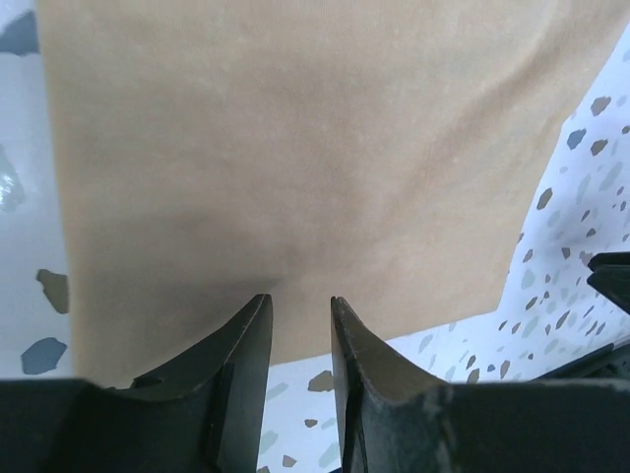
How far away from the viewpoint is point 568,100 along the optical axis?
0.744 feet

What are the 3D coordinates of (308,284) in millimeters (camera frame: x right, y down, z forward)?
(-6, 21, 181)

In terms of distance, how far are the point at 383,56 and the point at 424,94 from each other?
0.029 meters

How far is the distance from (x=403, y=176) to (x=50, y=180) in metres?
0.141

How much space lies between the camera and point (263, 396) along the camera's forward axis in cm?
12.5

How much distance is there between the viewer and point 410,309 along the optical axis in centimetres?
22.7

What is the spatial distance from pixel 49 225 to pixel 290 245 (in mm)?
88

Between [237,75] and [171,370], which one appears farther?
[237,75]

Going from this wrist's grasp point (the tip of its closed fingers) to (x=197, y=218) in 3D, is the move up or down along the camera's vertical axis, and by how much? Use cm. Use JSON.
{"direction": "up", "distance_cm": 3.2}

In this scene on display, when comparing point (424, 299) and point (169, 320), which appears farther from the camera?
point (424, 299)

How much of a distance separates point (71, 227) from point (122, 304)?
3.5cm

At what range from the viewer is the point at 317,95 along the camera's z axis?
0.488 ft

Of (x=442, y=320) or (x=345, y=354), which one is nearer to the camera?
(x=345, y=354)

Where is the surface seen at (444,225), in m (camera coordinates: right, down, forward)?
(0.069, -0.008, 0.214)

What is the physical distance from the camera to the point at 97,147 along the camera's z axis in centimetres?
12.0

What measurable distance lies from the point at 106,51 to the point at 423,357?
234mm

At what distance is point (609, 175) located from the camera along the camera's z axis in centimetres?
28.5

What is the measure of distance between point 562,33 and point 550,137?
5.7 centimetres

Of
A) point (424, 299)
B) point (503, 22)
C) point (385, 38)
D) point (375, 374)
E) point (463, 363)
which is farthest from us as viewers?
point (463, 363)

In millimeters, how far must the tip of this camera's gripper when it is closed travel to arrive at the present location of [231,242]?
37

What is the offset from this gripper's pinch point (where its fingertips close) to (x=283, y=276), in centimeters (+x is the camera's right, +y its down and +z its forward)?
(-0.9, -0.8, 2.5)

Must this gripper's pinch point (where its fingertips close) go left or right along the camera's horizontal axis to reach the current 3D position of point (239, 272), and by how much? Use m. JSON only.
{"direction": "left", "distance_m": 0.026}

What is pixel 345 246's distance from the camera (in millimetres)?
184

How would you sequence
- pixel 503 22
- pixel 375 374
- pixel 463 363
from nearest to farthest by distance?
pixel 375 374
pixel 503 22
pixel 463 363

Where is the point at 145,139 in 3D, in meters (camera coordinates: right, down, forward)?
(-0.058, -0.033, 0.125)

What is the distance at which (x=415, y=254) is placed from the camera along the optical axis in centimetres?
21.1

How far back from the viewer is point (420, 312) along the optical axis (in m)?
0.233
